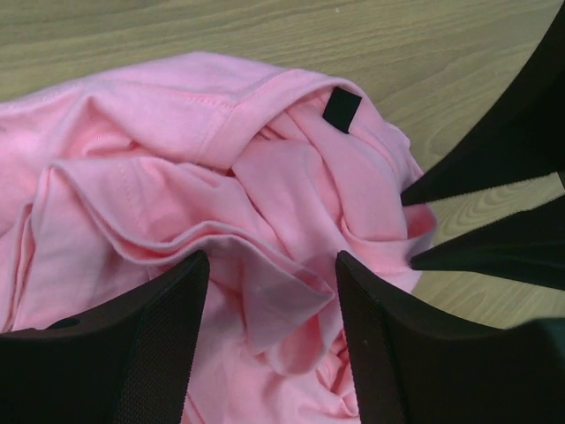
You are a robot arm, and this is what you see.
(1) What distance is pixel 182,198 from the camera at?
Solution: Approx. 0.14 m.
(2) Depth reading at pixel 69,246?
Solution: Approx. 0.13 m.
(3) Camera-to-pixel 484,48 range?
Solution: Approx. 0.33 m.
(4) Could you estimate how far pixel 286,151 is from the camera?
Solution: Approx. 0.16 m.
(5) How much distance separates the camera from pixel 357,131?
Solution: Approx. 0.18 m.
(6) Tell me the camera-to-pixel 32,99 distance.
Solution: Approx. 0.13 m.
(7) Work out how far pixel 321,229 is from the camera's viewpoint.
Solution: Approx. 0.15 m.
